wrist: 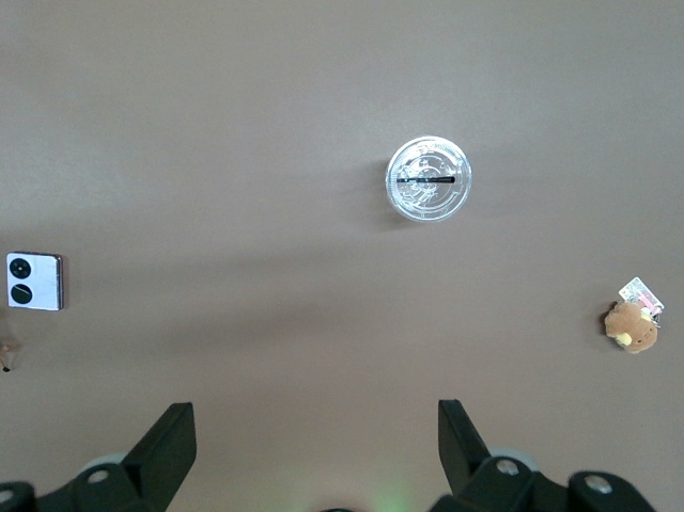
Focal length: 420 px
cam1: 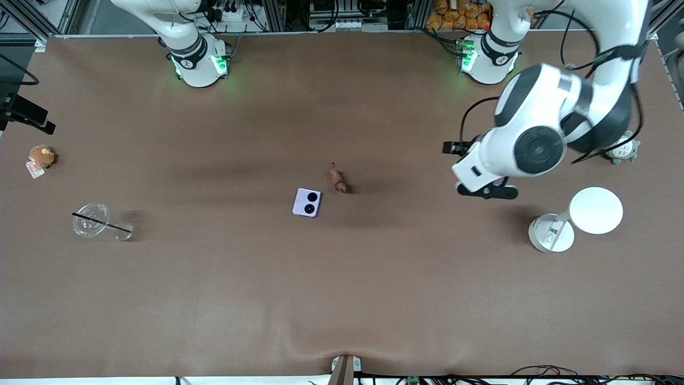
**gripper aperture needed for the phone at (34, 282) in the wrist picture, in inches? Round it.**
~3in.

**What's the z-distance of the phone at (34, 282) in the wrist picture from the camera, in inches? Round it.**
~24in.

